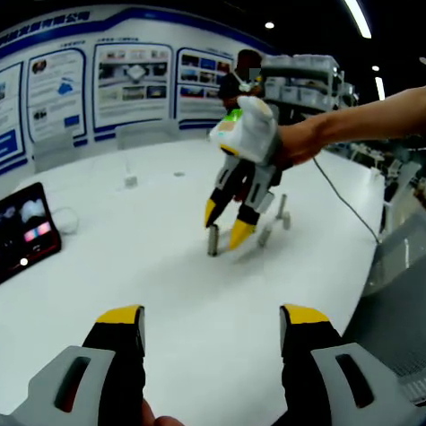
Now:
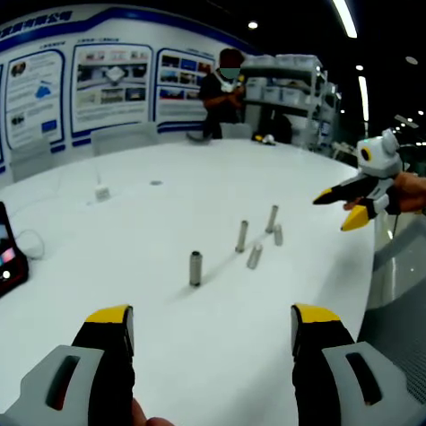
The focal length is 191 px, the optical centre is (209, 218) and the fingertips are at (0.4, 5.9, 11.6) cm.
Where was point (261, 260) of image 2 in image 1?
[270, 239]
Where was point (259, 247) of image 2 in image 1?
[269, 229]
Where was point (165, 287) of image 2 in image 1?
[185, 264]
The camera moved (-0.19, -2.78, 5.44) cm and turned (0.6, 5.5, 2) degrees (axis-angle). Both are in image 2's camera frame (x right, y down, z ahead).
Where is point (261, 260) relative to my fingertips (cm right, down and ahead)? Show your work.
Same point in image 1: (270, 239)
Lens distortion: small
With the camera's turn undone = (270, 239) rotated by (-0.6, -5.5, -2) degrees = (251, 239)
Parallax in y = 239 - 260 = -21 px
Pixels from centre = 239 - 218 = 21 px
Depth = (focal length * move down - pixels from centre * move ahead) / parallax = (191 * (-2.78) - 21 * 5.44) / (-21) = (-530.98 - 114.24) / (-21) = -645.22 / (-21) = 30.7 cm
Right of the camera ≈ 8.8 cm
Down from the camera ≈ 6.9 cm
Offset = (right, down, depth) - fingertips = (8.8, 6.9, 30.7) - (0.4, 5.9, 11.6) = (8.4, 1.0, 19.1) cm
Between the fingers? no
